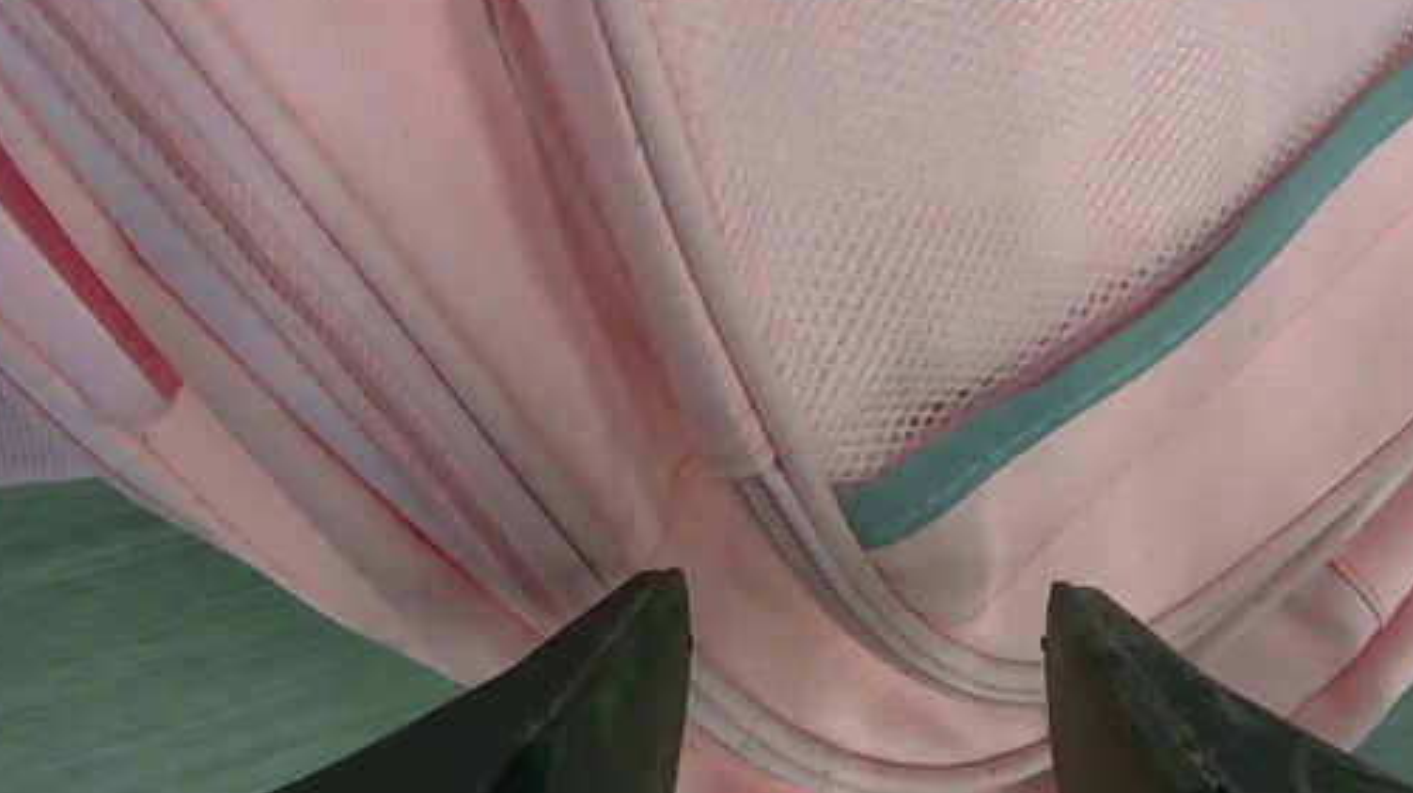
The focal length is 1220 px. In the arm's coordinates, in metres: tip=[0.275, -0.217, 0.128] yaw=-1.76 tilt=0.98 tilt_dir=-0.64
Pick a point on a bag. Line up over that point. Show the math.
Bag: at (887, 198)
Spot straight below the gripper: (828, 600)
Error right in the image ~ 0.002 m
Error up in the image ~ 0.049 m
Image right, in the arm's axes = (cos(yaw), sin(yaw)) = (cos(-1.76), sin(-1.76)) = (-0.188, -0.982)
Image up, in the arm's axes = (-sin(yaw), cos(yaw)) = (0.982, -0.188)
Move = error right * image right + error up * image up = 0.002 * (-0.188, -0.982) + 0.049 * (0.982, -0.188) = (0.048, -0.011) m
Goal = tip + move = (0.275, -0.217) + (0.048, -0.011) = (0.323, -0.228) m
Length of the move = sqrt(0.048**2 + (-0.011)**2) = 0.049 m
Lined up to begin with (within 0.02 m)? 0.049 >= 0.02, so no
